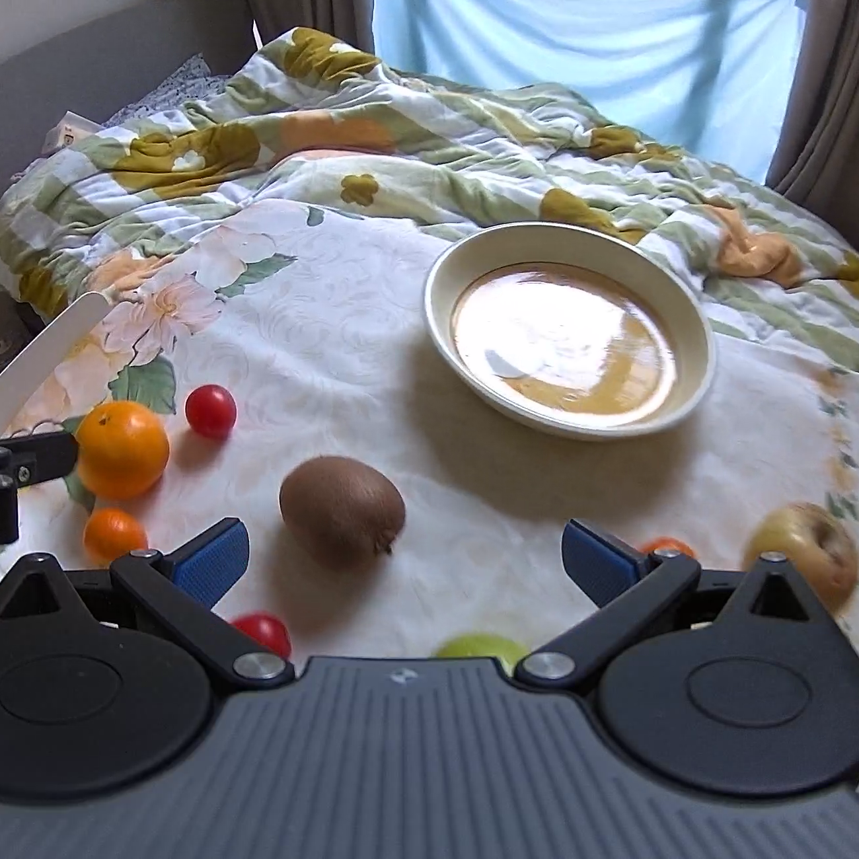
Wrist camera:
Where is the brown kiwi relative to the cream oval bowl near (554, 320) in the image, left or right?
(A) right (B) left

B

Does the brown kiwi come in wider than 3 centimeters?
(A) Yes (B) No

A

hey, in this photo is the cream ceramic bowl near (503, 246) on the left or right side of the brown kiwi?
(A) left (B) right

B

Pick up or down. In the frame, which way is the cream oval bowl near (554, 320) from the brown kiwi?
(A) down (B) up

B

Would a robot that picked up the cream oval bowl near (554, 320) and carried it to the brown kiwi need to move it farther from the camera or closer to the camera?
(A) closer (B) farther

A

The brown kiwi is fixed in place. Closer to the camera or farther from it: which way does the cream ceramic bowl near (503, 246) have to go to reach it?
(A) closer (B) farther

A

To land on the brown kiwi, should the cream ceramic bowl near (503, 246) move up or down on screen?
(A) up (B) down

B

